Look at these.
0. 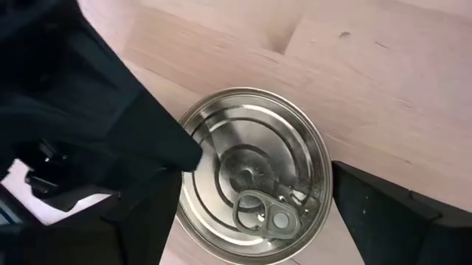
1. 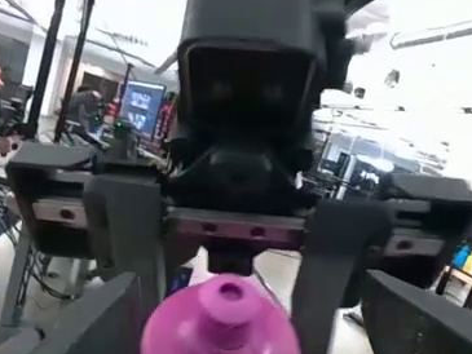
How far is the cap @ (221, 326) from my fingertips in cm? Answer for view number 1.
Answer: 1.3 cm
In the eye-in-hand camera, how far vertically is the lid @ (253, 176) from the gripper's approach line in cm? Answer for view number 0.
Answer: 0.9 cm down
